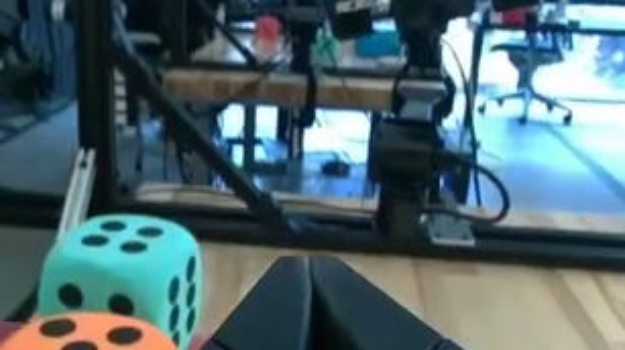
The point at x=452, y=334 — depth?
0.627 m
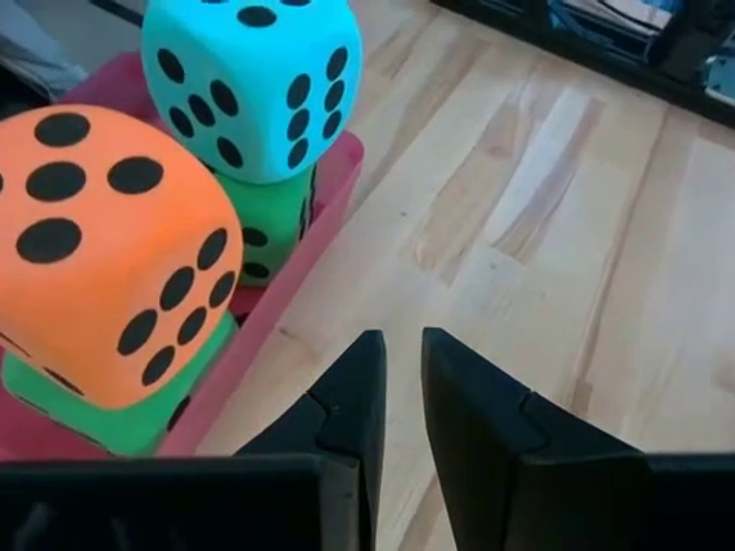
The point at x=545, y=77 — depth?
0.497 m
